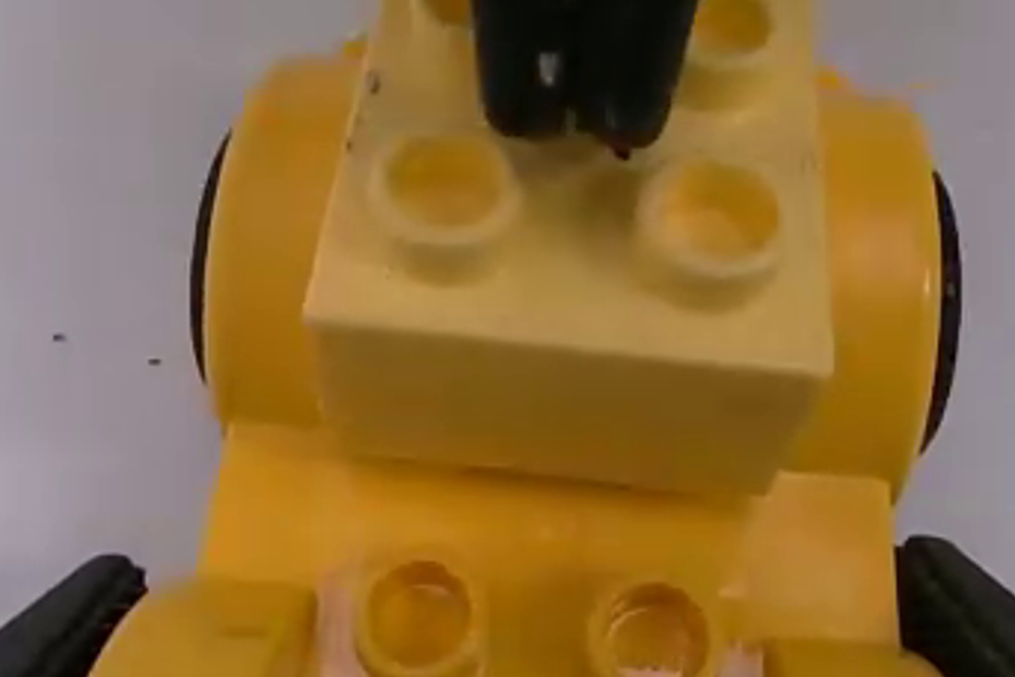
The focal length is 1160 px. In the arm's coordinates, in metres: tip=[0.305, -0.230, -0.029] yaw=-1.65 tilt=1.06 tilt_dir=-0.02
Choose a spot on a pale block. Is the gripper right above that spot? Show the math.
Pale block: at (568, 390)
Going straight down, the gripper lands at: (512, 615)
Gap right in the picture: about 0.007 m
Gap up in the picture: about 0.006 m
Picture right, in the arm's axes = (cos(yaw), sin(yaw)) = (cos(-1.65), sin(-1.65)) = (-0.079, -0.997)
Picture up, in the arm's axes = (-sin(yaw), cos(yaw)) = (0.997, -0.079)
Move = gap right * picture right + gap up * picture up = 0.007 * (-0.079, -0.997) + 0.006 * (0.997, -0.079) = (0.005, -0.007) m
New position = tip + move = (0.305, -0.230) + (0.005, -0.007) = (0.310, -0.237) m
Distance to move = sqrt(0.005^2 + (-0.007)^2) = 0.009 m
Lined up (within 0.02 m)? 0.009 < 0.02, so yes
